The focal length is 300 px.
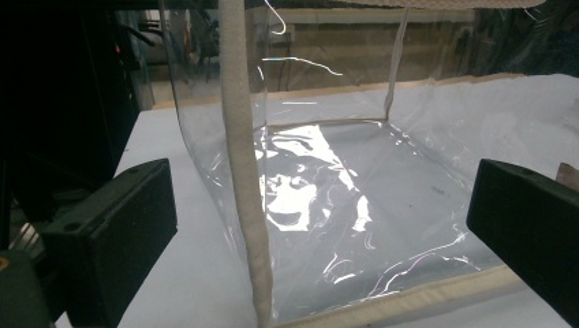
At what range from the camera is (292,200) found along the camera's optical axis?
0.810 ft

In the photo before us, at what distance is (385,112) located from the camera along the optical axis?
42.3 centimetres

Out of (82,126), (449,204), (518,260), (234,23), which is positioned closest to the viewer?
(518,260)

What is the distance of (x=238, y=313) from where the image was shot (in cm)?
16.6

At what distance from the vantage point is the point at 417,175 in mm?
281

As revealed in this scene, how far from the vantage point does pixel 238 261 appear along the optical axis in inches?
7.72

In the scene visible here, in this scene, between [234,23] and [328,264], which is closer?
[234,23]

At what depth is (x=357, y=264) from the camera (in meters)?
0.190

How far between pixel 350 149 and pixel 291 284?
18.5cm

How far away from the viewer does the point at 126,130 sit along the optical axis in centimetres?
132.9

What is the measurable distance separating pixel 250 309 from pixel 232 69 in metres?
0.132

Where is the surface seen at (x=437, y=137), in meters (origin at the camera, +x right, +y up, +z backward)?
(0.179, 0.033, -0.357)

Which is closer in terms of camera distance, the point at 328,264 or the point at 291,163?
the point at 328,264

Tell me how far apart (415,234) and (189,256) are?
15.9 centimetres

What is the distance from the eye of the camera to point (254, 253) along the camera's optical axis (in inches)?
4.86

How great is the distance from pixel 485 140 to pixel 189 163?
0.339 metres

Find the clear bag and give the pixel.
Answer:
[328,198]

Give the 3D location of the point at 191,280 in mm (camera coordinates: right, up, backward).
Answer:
(-61, -73, -184)
